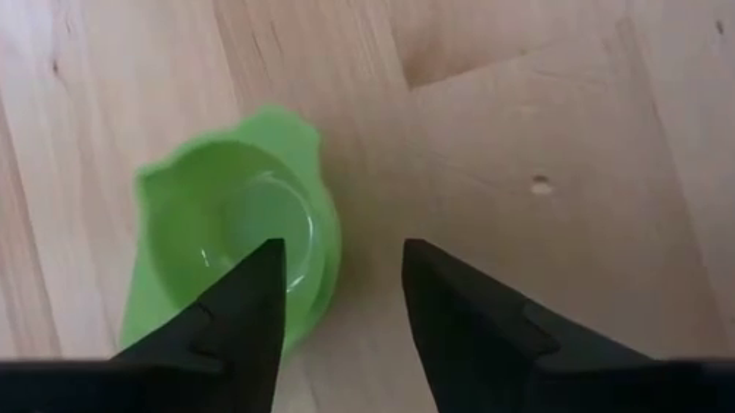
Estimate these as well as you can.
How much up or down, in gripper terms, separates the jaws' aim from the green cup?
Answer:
The green cup is 0.3 inches up.
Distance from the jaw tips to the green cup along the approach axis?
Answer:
Still 0.8 inches.
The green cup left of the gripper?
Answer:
Yes
